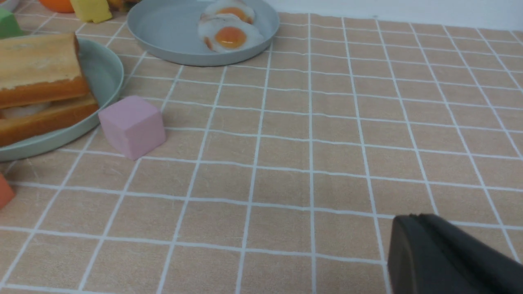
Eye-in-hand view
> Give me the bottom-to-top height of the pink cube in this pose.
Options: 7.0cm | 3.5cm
3.5cm
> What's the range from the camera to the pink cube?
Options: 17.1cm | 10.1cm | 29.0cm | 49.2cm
29.0cm
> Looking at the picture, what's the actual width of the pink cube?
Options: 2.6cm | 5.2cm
5.2cm
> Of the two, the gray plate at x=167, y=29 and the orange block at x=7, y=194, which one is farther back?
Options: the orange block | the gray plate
the gray plate
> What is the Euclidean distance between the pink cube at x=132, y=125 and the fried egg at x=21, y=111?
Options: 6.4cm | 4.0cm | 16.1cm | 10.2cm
10.2cm
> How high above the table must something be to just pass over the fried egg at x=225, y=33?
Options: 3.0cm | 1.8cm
1.8cm
